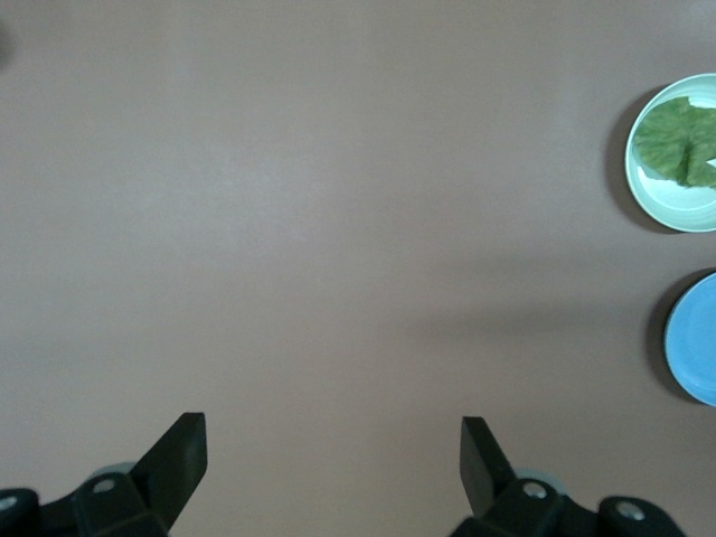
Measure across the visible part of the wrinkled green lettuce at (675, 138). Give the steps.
Physical size ≈ 10.3 cm
Endpoints: (675, 99), (675, 180)
Size in the image = 180 − 99 = 81 px
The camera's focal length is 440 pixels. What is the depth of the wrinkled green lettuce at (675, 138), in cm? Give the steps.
Distance from the camera = focal length × physical size / size in the image = 440 × 10.3 / 81 = 56.0 cm
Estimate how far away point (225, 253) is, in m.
0.601
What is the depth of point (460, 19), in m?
0.562
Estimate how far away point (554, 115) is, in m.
0.573
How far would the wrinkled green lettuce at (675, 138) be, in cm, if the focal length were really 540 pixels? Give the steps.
Distance from the camera = focal length × physical size / size in the image = 540 × 10.3 / 81 = 68.7 cm
